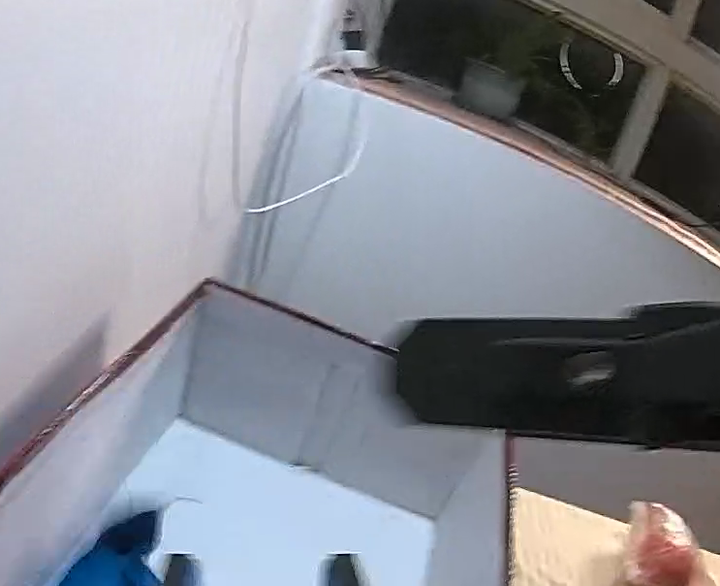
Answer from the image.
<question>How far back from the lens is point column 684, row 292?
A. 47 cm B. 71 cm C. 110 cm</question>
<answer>B. 71 cm</answer>
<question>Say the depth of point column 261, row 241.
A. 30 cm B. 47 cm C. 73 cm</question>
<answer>C. 73 cm</answer>
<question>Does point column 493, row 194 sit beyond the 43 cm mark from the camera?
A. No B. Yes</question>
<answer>B. Yes</answer>
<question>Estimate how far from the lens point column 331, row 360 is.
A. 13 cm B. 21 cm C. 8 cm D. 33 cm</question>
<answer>D. 33 cm</answer>
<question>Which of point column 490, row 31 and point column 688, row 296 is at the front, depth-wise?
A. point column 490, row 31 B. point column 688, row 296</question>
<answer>B. point column 688, row 296</answer>
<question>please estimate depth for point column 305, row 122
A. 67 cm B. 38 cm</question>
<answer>A. 67 cm</answer>
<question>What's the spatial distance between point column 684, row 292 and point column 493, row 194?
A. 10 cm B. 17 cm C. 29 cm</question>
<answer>C. 29 cm</answer>
